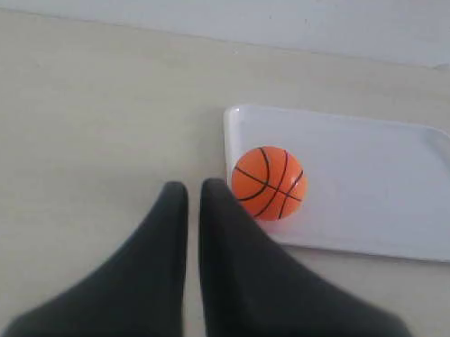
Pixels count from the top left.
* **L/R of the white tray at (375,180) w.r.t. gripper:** right
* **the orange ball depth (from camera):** 13.4 inches
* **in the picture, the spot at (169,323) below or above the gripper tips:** below
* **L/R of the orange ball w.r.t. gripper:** right
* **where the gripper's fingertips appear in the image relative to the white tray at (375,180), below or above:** below
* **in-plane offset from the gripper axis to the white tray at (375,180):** right: 7.0 inches / down: 5.7 inches
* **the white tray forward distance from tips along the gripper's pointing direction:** 11.4 inches
